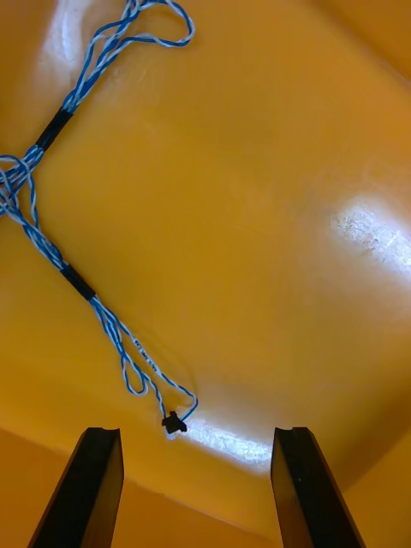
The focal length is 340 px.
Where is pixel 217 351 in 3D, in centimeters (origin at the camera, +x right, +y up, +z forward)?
(1.0, -4.3, 18.5)

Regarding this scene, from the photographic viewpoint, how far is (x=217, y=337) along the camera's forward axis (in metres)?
0.183

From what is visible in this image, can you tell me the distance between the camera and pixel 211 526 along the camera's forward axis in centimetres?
22.4

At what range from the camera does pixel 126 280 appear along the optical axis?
0.170 metres

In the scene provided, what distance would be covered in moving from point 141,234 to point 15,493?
0.502 feet

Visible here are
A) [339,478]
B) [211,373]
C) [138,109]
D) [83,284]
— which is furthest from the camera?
[339,478]

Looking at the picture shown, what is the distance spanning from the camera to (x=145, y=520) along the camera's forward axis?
0.666ft

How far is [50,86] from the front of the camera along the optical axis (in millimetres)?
140

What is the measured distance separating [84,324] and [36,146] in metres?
0.088

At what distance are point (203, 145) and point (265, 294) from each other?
79mm

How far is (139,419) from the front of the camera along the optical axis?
0.199m

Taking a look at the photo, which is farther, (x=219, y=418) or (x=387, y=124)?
(x=219, y=418)

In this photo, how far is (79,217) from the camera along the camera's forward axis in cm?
15.9

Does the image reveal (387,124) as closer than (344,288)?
Yes

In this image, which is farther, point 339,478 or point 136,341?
point 339,478

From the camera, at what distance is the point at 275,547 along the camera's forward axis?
0.783 feet

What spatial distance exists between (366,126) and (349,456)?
0.633 feet

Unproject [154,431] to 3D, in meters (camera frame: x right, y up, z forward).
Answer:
(-0.026, -0.095, 0.202)

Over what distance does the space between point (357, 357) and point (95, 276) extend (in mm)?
151

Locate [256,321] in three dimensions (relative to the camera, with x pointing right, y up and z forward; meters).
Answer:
(0.031, -0.025, 0.180)

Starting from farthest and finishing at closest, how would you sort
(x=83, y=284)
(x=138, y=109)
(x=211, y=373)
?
(x=211, y=373), (x=83, y=284), (x=138, y=109)

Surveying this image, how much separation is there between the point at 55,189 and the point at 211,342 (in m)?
0.109

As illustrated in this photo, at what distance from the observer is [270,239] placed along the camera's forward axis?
166 millimetres
